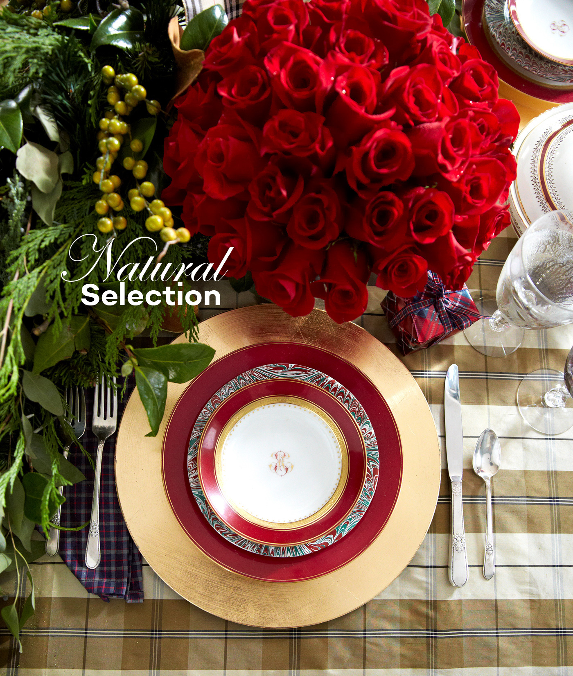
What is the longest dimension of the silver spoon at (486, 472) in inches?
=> 6.7
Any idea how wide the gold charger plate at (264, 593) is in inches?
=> 13.0
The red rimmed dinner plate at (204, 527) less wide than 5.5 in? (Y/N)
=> N
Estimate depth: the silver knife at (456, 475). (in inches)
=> 25.2
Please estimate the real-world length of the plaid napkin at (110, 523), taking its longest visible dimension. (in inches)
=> 8.9
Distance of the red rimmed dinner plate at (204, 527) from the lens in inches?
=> 23.2
